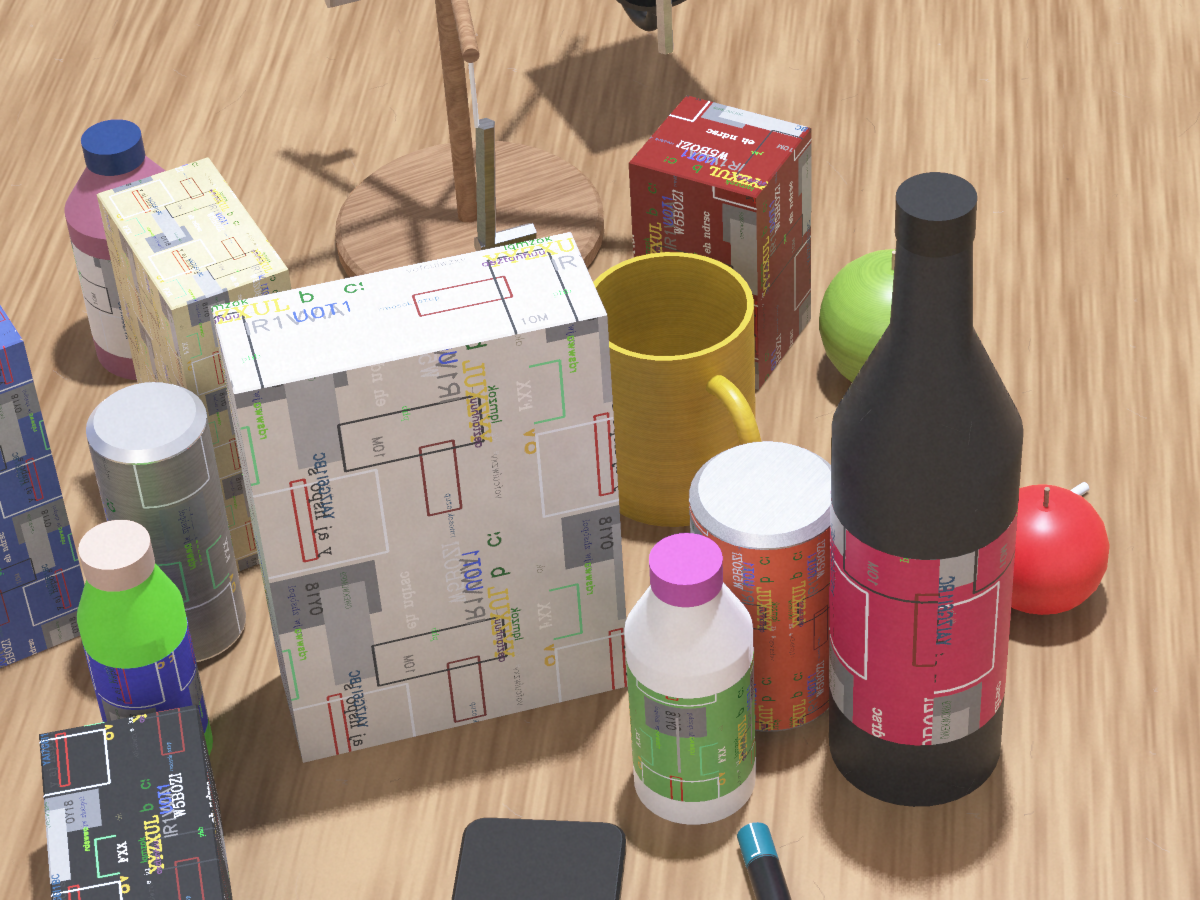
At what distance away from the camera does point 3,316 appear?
3.852ft

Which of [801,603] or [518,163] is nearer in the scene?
[801,603]

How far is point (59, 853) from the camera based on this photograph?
1.10 meters

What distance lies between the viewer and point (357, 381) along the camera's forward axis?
1.08 metres

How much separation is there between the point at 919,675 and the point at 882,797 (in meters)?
0.08

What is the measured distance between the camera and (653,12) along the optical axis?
1506 mm

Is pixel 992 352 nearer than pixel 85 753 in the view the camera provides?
No

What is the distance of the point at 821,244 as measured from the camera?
1.47m

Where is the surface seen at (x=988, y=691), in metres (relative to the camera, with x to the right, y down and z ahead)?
(0.164, 0.102, 1.143)

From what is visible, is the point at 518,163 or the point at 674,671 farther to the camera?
the point at 518,163

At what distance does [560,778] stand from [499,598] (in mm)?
87

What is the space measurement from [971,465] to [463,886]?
0.29 meters

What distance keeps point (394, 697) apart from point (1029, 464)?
0.35 m

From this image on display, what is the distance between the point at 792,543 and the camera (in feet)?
3.71

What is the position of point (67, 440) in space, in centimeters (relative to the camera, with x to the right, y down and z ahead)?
(-27.1, -0.5, 138.3)

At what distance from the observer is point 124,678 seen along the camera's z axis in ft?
3.81

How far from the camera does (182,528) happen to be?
120.2 centimetres

